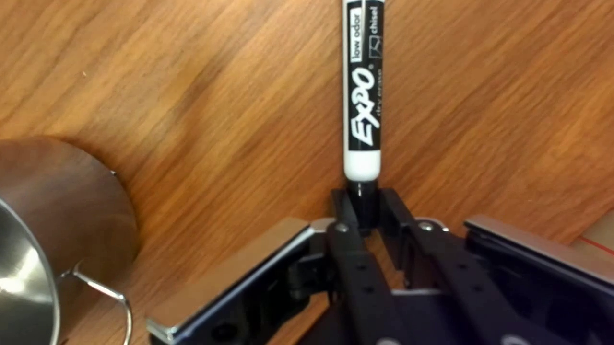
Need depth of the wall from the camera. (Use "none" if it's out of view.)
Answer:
none
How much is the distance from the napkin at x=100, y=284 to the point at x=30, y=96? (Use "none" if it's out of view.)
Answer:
none
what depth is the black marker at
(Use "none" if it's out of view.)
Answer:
0.155 m
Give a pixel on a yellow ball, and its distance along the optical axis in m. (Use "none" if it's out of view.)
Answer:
none
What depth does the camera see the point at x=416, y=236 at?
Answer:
0.122 m
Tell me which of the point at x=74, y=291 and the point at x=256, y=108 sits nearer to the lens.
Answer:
the point at x=74, y=291
